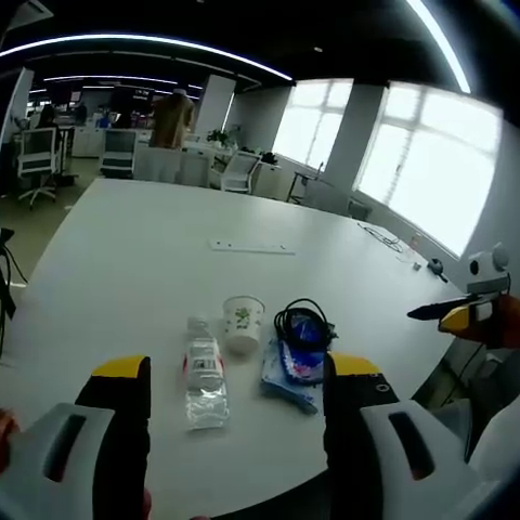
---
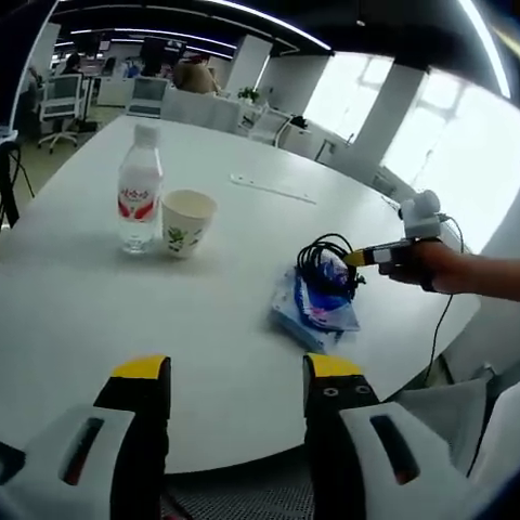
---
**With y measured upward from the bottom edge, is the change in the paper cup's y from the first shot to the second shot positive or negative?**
positive

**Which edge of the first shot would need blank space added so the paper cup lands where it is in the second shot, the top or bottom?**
bottom

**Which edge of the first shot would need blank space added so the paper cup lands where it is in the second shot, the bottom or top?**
bottom

